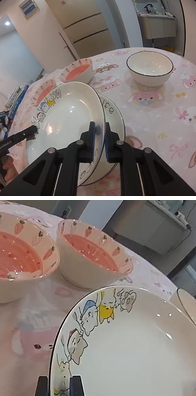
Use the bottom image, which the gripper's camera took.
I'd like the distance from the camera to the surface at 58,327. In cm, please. ~22.3 cm
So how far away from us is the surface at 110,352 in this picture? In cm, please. ~17.7 cm
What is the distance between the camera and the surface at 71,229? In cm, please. ~31.0 cm
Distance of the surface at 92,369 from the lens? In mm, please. ~156 mm
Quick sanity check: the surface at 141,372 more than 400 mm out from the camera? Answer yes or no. No
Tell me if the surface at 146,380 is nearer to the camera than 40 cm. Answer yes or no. Yes
